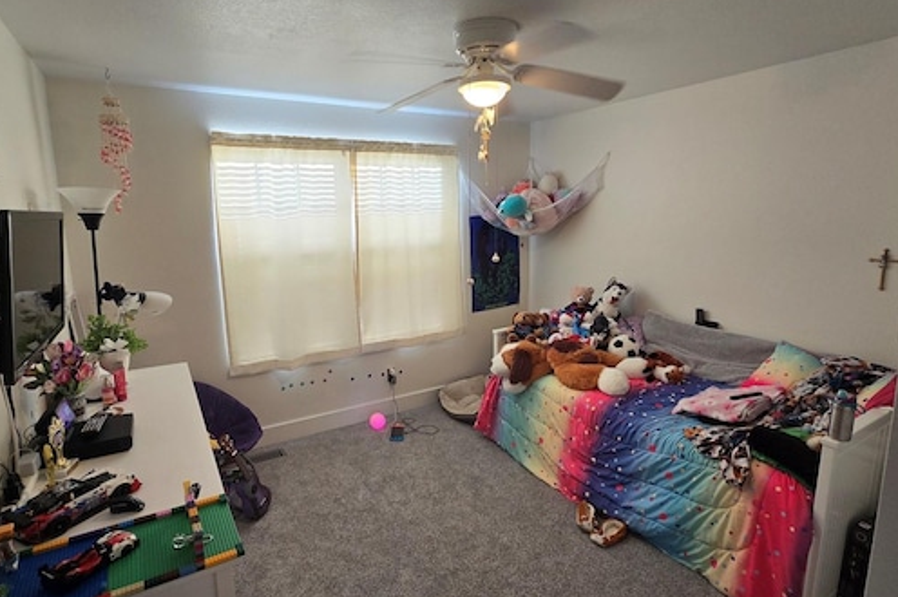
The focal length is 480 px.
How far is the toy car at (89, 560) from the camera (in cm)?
107.8
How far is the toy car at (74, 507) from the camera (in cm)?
124.9
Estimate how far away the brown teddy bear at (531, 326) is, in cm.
347.5
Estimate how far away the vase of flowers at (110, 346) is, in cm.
202.7
